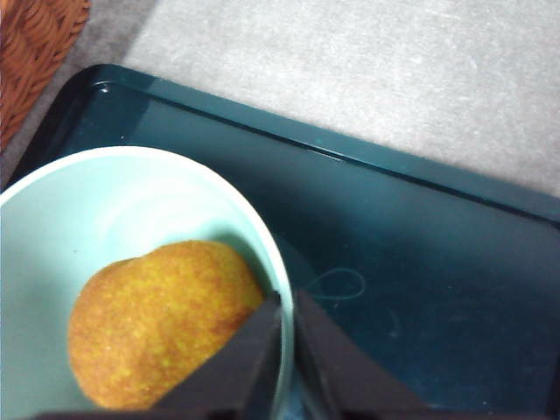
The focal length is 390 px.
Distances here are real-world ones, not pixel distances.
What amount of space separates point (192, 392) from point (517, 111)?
178mm

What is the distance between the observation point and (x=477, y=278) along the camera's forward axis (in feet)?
0.52

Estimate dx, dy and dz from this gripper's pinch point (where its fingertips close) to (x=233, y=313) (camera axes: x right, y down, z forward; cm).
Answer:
(-1.8, 0.4, 0.4)

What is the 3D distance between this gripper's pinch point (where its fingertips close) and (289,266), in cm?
4.9

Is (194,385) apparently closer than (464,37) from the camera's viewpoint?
Yes

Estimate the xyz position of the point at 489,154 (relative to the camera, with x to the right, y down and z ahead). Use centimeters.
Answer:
(8.9, -2.4, 17.5)

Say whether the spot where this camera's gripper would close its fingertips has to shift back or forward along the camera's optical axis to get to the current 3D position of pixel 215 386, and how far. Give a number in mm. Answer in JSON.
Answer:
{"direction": "back", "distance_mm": 50}

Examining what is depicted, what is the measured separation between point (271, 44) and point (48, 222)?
0.14 metres

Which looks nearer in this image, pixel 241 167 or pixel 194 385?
pixel 194 385

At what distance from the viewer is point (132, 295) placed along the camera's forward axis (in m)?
0.13

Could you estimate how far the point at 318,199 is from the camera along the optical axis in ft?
0.58

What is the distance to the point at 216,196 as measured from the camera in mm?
134

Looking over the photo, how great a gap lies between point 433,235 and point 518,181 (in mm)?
44

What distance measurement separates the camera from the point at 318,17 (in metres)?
0.21

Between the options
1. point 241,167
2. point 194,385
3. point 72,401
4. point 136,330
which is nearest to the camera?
point 194,385

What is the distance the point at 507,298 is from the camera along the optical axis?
15.6 cm

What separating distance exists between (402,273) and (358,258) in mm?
19

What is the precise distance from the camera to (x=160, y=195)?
15.0 centimetres

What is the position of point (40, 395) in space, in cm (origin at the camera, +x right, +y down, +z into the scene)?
(-9.0, 6.9, 14.5)

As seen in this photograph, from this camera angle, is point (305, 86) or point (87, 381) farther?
point (305, 86)

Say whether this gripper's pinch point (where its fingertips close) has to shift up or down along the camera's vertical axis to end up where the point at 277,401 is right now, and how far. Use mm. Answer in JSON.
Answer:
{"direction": "down", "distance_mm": 19}

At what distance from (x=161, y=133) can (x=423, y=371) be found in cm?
16.0

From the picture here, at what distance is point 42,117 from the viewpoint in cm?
21.6

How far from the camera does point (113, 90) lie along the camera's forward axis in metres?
0.21

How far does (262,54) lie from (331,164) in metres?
0.07

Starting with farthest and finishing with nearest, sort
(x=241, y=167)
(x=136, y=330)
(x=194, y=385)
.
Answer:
1. (x=241, y=167)
2. (x=136, y=330)
3. (x=194, y=385)

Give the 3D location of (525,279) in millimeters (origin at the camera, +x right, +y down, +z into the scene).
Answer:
(94, 28, 156)
